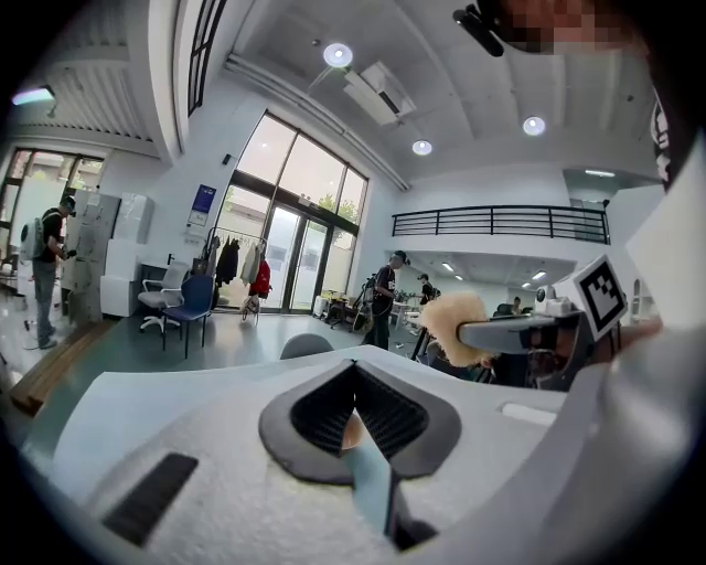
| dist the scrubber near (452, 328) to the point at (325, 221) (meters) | 4.43 |
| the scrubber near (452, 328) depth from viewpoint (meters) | 0.17 |
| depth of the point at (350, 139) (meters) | 3.78 |
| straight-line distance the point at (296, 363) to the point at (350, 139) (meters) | 5.19 |
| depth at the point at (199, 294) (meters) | 1.51 |
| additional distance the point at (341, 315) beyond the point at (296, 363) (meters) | 3.27 |
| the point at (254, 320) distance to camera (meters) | 2.88 |
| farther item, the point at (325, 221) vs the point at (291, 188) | point at (325, 221) |
